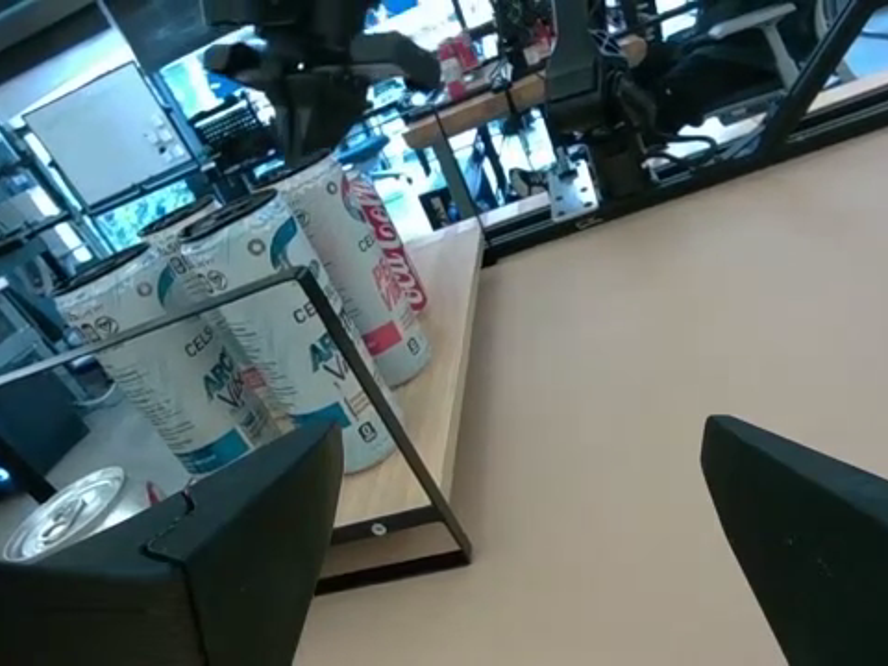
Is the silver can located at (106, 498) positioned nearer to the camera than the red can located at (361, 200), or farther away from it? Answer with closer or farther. closer
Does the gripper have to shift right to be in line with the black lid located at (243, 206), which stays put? nope
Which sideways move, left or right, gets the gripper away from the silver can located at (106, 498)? right
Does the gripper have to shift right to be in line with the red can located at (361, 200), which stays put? nope
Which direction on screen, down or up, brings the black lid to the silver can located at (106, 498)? down
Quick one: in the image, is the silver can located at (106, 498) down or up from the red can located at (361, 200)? down
